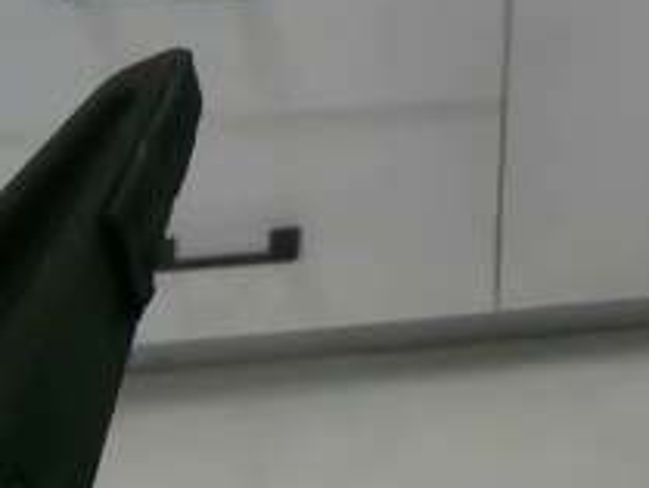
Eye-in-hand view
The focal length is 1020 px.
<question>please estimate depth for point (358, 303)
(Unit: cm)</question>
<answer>73.5</answer>
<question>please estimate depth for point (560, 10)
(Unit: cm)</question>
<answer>55.4</answer>
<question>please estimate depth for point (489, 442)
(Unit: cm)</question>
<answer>79.3</answer>
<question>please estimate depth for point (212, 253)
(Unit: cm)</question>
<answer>69.8</answer>
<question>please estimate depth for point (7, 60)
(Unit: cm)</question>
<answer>58.9</answer>
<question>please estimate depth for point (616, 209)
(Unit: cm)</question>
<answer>66.9</answer>
